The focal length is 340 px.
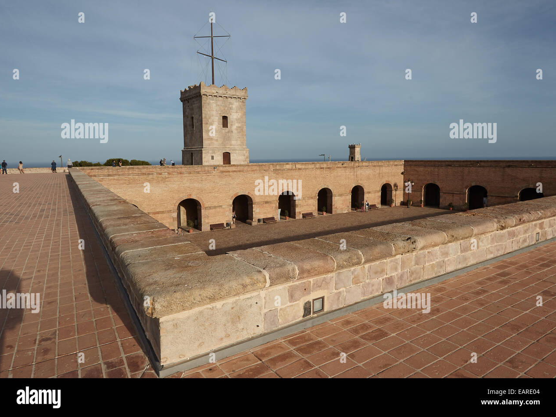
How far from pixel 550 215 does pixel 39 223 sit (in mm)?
10084

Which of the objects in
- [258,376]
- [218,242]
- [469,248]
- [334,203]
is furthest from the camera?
[334,203]

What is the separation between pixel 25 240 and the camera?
19.6 ft

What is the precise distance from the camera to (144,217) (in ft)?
15.9

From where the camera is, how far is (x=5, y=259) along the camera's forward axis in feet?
16.2

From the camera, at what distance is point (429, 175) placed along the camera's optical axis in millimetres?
27912

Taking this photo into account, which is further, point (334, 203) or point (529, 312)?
point (334, 203)

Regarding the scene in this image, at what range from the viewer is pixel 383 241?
11.7 feet

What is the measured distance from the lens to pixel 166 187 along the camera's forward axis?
1854 cm

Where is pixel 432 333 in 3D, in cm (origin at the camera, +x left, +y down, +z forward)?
(-136, 110, 296)

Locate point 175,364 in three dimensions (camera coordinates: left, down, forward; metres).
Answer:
(0.72, 1.10, 2.37)

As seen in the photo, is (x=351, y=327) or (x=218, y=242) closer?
(x=351, y=327)

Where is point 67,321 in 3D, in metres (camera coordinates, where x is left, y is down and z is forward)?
(1.93, 1.04, 3.09)

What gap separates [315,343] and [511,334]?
69.2 inches

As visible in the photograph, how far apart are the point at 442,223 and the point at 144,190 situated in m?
16.3

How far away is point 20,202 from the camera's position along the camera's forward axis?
10443 millimetres

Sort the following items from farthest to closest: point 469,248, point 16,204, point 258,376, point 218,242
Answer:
point 218,242
point 16,204
point 469,248
point 258,376

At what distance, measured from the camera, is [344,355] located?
8.66ft

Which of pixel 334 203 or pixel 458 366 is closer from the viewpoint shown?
pixel 458 366

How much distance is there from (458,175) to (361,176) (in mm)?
7415

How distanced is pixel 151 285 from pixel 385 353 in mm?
1865

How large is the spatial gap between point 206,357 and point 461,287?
3056mm

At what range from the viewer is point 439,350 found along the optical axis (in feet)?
8.94
